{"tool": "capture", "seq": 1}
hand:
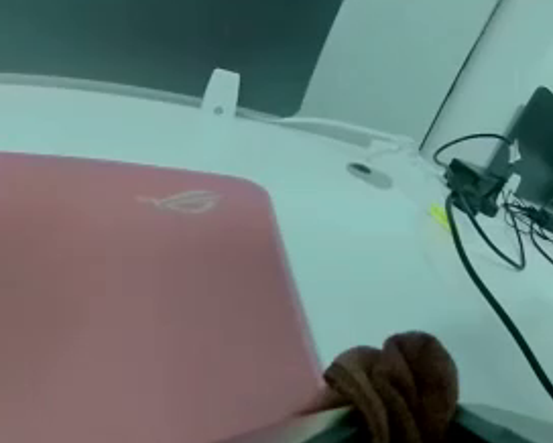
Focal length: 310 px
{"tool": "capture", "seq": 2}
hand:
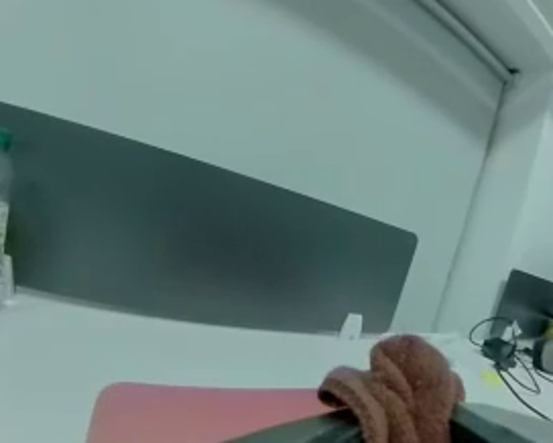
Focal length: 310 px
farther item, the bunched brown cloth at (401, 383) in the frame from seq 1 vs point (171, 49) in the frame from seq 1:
point (171, 49) in the frame from seq 1
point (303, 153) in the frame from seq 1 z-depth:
38.9 centimeters
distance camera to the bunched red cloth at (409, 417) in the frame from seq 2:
7.5 centimeters
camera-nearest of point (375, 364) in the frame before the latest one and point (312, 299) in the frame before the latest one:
point (375, 364) in the frame before the latest one
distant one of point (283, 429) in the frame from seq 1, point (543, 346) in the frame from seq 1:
point (543, 346) in the frame from seq 1
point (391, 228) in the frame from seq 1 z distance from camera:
28.8 centimeters
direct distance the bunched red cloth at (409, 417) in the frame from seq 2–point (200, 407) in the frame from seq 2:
30.1 centimeters
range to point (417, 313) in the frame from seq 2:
96.3 centimeters
